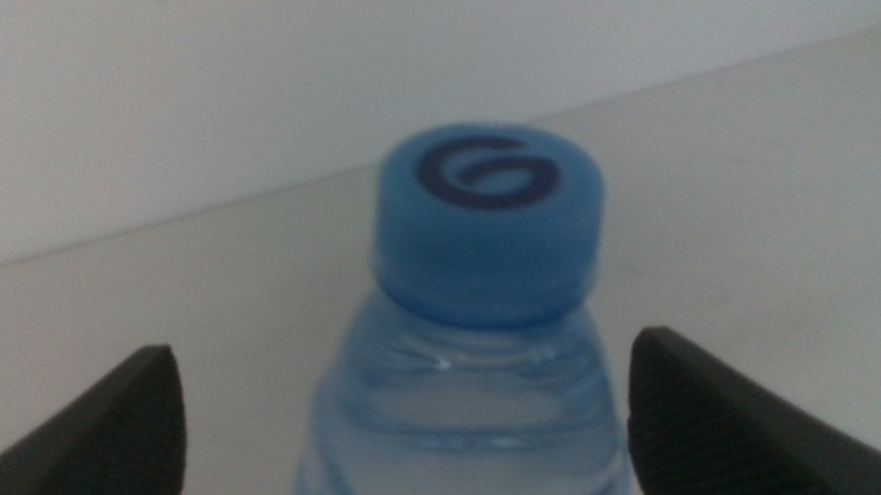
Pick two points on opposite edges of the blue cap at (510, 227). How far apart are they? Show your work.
True span ~ 11.2 cm
Opposite edges: (378, 217), (598, 235)
Span in the image = sqrt((598 - 378)**2 + (235 - 217)**2) = 221 px
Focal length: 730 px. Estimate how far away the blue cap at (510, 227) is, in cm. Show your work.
Distance from the camera = focal length * true span / span in the image = 730 * 11.2 / 221 = 37.0 cm
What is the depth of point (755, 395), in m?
0.09
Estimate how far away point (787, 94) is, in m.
0.51
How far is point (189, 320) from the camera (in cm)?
31.8
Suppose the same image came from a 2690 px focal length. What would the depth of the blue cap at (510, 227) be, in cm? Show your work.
Distance from the camera = focal length * true span / span in the image = 2690 * 11.2 / 221 = 136.3 cm
